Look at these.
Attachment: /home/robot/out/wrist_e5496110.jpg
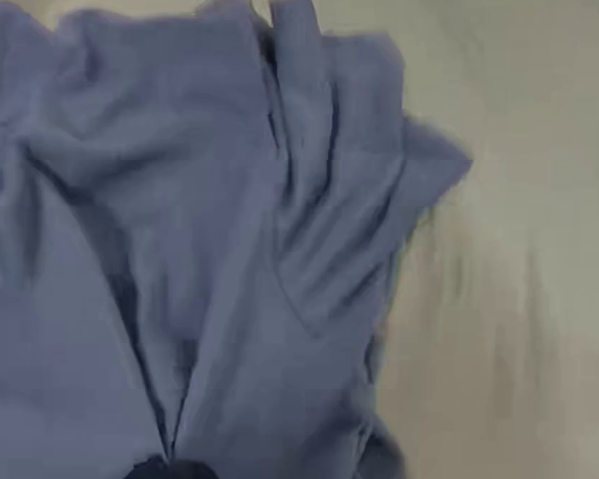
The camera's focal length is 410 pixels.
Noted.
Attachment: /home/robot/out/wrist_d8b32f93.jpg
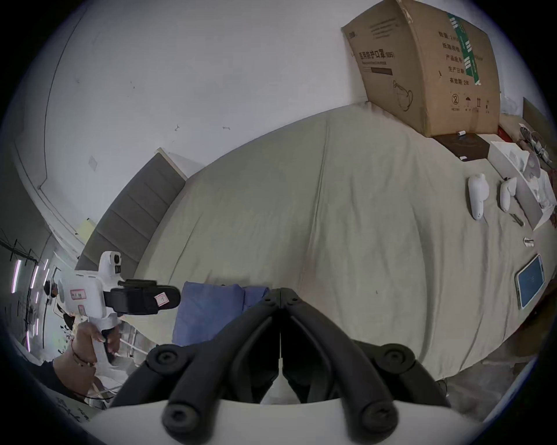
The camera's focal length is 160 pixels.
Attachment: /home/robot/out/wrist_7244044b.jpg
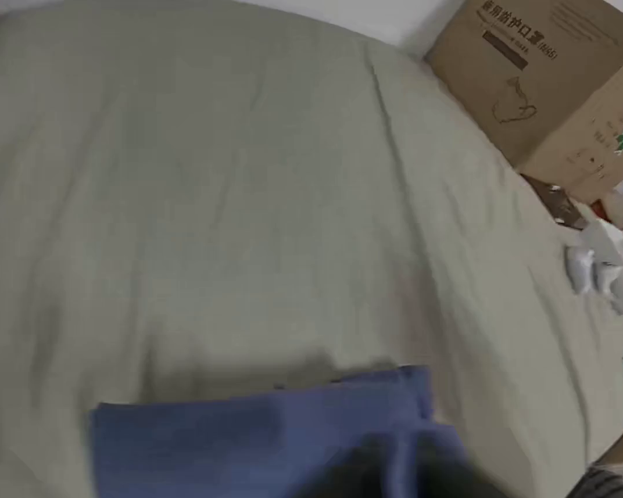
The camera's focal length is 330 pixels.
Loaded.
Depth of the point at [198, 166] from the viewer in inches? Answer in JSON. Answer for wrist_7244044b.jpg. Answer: {"answer_in": 12.8}
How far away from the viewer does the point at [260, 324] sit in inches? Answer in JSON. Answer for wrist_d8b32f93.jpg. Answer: {"answer_in": 2.8}
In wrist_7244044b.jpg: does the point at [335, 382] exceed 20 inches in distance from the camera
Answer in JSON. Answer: {"answer": false}
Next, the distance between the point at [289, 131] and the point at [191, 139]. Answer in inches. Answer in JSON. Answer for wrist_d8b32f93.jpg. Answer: {"answer_in": 29.5}
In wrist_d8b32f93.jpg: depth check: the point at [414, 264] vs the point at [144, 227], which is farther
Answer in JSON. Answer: {"answer": "point at [144, 227]"}
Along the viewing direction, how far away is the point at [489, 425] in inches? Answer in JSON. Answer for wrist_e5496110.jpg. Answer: {"answer_in": 5.6}
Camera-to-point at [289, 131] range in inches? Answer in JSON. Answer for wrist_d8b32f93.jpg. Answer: {"answer_in": 32.1}
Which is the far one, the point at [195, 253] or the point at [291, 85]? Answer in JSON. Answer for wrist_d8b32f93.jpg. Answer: {"answer": "point at [291, 85]"}
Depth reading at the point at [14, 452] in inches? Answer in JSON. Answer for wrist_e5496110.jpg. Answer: {"answer_in": 3.9}
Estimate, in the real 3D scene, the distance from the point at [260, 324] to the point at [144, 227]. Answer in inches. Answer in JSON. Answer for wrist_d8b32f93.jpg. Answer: {"answer_in": 45.1}
